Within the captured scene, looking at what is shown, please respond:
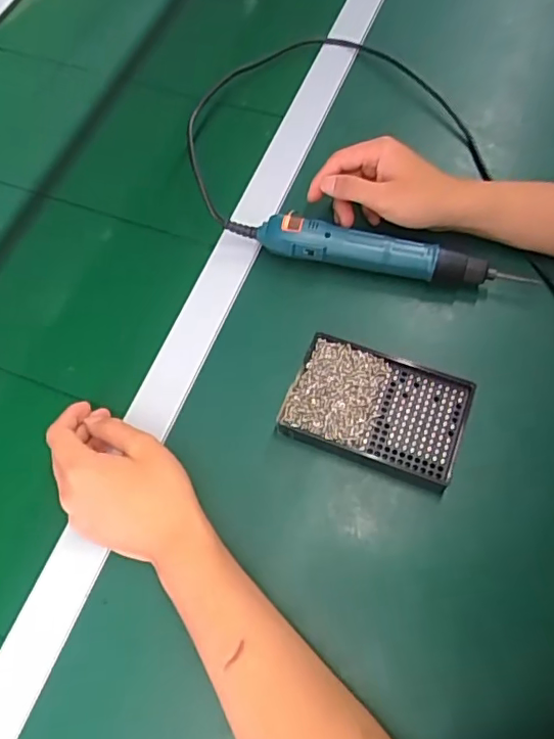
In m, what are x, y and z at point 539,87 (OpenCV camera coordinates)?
(0.292, -0.315, 0.631)

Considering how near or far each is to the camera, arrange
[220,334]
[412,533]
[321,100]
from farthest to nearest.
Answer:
[321,100] > [220,334] > [412,533]

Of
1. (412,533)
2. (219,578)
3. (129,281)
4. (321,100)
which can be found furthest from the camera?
(321,100)

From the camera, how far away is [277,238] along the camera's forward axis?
0.510 meters

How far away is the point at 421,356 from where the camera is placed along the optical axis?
0.503 metres

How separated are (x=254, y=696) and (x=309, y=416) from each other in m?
0.196

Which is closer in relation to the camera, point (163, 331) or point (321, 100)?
point (163, 331)

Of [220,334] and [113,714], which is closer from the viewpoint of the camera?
[113,714]

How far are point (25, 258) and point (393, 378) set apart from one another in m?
0.359

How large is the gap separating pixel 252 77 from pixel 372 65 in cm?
13.2

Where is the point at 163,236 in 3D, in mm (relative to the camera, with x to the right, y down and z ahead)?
(-114, -133, 566)

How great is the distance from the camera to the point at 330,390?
455 millimetres

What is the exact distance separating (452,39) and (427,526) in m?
0.541

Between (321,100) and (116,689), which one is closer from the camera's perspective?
(116,689)

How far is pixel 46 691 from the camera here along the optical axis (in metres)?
0.390

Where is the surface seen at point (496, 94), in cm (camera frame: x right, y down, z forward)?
(23.8, -29.9, 61.5)

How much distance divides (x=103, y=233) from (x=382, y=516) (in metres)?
0.373

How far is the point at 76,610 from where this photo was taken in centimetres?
41.4

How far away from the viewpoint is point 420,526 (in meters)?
0.435

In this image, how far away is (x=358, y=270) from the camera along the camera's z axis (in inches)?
20.31

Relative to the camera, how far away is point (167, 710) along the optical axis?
387 millimetres

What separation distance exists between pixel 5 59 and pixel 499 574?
76.1 centimetres

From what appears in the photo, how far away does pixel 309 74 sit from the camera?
618 mm
